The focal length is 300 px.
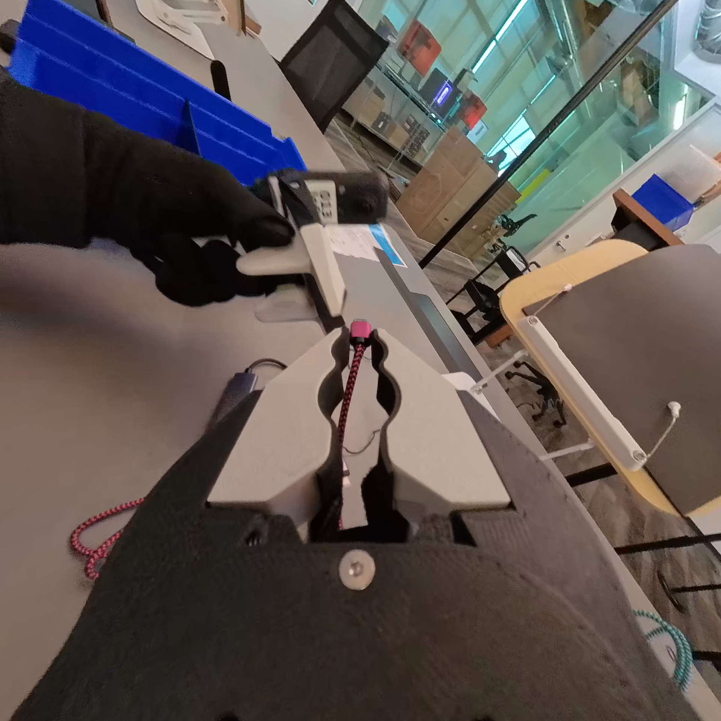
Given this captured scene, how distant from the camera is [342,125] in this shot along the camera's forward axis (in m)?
4.37

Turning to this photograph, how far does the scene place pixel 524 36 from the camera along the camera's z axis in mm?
4674

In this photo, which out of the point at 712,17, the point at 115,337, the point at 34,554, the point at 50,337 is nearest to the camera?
the point at 34,554

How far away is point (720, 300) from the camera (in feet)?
1.36

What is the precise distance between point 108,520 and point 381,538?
0.20 m

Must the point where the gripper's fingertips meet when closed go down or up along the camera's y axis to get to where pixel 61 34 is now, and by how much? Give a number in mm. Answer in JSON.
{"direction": "up", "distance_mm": 324}

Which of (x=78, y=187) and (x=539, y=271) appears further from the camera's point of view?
(x=539, y=271)

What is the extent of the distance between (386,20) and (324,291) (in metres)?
5.84

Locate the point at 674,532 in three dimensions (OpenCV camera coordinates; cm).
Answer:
(304.2, 166.7, 292.9)

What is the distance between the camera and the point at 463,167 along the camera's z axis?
301.9 centimetres

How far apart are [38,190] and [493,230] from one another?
15.073 ft

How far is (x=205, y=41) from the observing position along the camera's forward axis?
0.86m

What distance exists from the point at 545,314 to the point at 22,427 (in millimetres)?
537

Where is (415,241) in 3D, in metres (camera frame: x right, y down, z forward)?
(0.605, -1.306, 3.325)

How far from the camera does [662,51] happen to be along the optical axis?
282.7 cm

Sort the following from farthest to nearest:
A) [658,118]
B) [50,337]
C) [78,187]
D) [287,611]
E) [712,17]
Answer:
[658,118] > [712,17] > [50,337] > [78,187] > [287,611]

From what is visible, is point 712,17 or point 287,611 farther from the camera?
point 712,17

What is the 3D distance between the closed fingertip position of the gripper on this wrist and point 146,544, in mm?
115

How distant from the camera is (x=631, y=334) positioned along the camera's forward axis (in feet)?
1.31

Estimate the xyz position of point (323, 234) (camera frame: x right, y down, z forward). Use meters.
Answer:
(-0.024, -0.080, 0.191)

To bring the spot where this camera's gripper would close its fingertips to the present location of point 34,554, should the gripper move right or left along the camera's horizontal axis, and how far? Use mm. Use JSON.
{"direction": "left", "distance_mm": 178}

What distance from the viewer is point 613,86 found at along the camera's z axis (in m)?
3.76

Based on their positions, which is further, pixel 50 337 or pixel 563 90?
pixel 563 90

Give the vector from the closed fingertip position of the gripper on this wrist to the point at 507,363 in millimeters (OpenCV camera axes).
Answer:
(228, 20, 320)

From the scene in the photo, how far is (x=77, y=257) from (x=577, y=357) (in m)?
0.56

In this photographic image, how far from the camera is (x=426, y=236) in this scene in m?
3.49

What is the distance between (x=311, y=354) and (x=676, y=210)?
181.6cm
